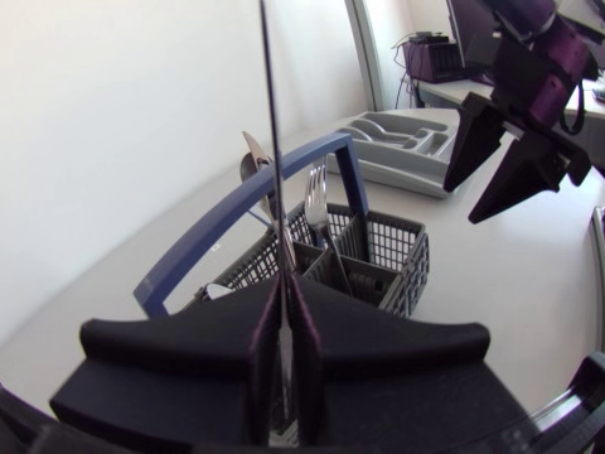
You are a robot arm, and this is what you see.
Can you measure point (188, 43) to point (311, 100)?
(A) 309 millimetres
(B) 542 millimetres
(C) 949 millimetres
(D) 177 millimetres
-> B
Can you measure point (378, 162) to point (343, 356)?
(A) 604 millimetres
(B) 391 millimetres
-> A
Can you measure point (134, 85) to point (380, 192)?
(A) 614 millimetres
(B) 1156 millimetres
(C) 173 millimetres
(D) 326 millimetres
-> A
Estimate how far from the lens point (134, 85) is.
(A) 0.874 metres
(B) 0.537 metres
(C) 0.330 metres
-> B
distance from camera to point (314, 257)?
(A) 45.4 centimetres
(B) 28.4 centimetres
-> B
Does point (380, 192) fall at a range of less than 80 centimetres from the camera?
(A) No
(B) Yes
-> B
